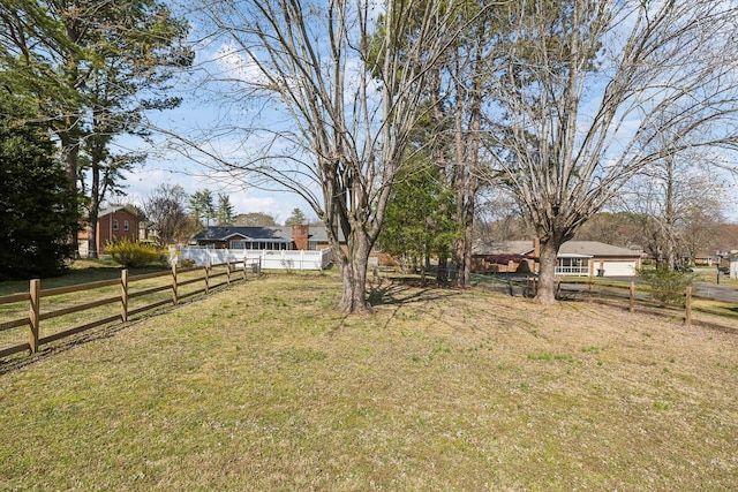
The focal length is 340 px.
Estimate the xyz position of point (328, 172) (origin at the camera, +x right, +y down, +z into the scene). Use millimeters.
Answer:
(-983, -1772, 8258)

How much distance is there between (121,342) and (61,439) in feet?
10.4

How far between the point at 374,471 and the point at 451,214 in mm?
15450

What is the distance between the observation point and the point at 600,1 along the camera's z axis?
32.3 feet

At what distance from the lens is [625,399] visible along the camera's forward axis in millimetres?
4352

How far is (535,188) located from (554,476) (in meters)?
10.3

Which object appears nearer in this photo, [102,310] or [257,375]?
[257,375]

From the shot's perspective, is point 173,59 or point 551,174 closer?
point 173,59

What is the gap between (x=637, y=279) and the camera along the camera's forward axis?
33.2 meters

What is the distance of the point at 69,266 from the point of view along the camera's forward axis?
57.2 ft

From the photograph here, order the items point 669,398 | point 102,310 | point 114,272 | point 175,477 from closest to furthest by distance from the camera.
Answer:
point 175,477
point 669,398
point 102,310
point 114,272

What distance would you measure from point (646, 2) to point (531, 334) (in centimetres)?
943

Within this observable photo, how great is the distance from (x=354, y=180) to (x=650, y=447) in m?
6.81

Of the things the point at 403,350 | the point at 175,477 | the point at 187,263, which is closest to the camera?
the point at 175,477

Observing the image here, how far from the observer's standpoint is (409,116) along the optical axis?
8.74 metres

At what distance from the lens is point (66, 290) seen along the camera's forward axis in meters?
5.65

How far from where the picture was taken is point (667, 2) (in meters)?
9.05

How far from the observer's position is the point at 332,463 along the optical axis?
111 inches

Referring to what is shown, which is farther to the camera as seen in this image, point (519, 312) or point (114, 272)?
point (114, 272)

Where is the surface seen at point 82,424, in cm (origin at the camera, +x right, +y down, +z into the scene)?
(-271, 169, 325)

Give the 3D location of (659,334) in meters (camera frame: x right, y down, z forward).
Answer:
(6.82, 2.09, 8.09)

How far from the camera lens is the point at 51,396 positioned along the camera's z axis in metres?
3.77

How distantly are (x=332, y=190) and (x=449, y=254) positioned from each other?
1030 centimetres
